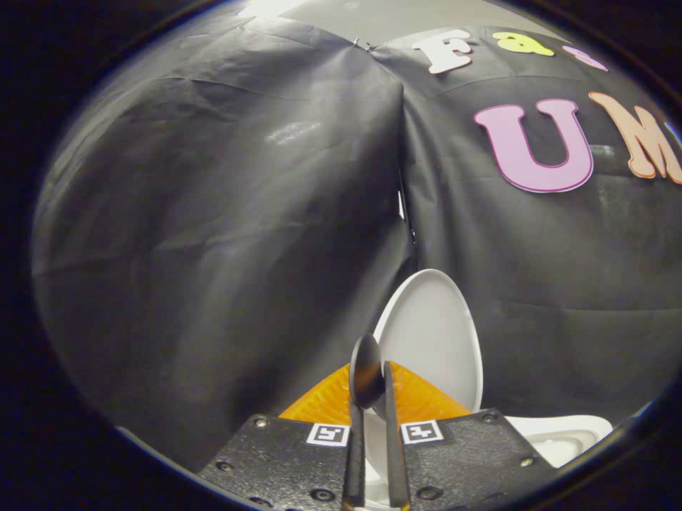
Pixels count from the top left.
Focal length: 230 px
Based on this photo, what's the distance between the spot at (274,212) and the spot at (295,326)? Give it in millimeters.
206 mm.

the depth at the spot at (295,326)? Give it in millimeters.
342 mm.

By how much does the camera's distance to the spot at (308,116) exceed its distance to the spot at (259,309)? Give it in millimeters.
97 mm.

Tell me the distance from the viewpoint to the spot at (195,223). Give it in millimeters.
285 mm.

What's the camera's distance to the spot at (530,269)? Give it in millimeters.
384 mm.

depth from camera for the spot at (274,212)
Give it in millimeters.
345 mm.

